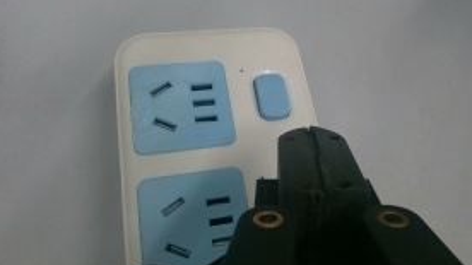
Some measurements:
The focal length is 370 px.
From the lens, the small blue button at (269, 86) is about 14.1 centimetres away.
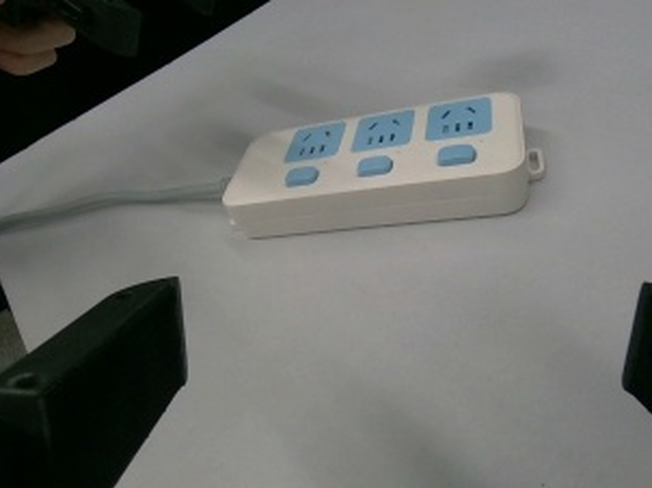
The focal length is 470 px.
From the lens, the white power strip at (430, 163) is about 23.0 centimetres away.
